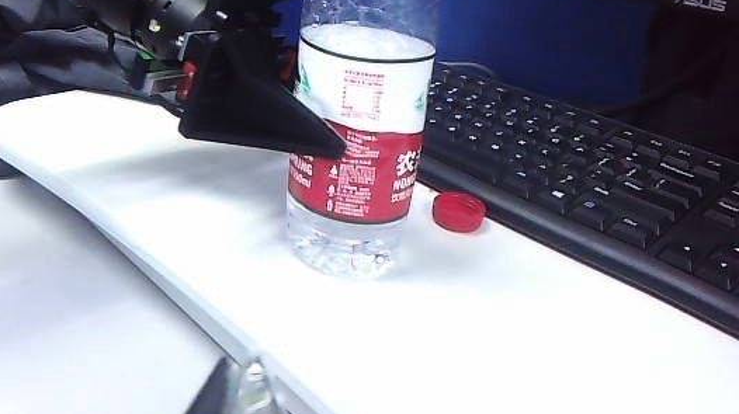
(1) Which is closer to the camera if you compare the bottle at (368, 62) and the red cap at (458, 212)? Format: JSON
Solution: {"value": "bottle"}
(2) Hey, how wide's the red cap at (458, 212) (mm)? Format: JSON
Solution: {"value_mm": 32}
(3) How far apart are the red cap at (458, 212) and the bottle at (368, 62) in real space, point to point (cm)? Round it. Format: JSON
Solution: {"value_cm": 15}
